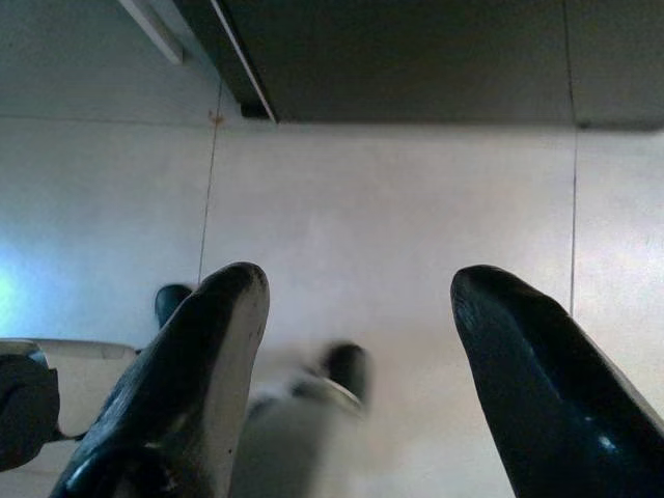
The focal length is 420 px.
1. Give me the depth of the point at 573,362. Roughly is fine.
Around 6 cm.
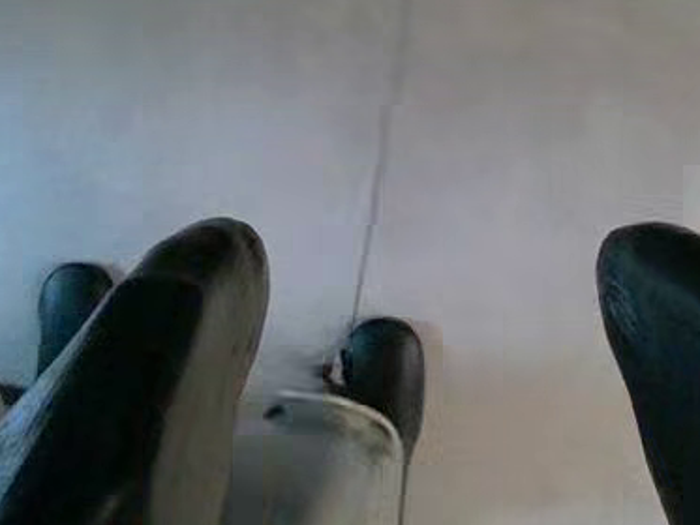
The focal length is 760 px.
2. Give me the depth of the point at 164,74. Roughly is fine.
Around 65 cm.
